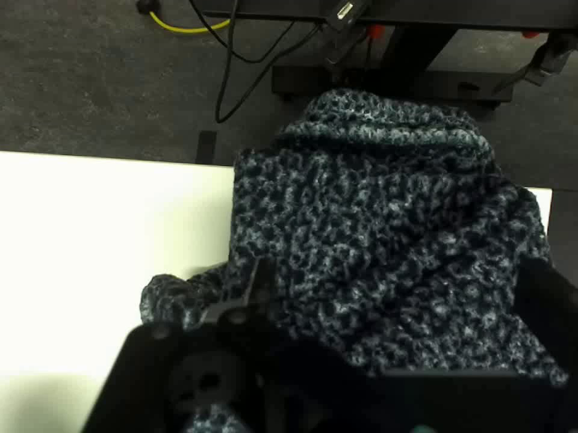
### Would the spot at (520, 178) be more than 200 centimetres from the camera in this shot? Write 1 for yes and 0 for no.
0

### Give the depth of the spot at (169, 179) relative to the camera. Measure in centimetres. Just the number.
45.3

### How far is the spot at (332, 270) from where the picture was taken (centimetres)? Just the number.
31.8

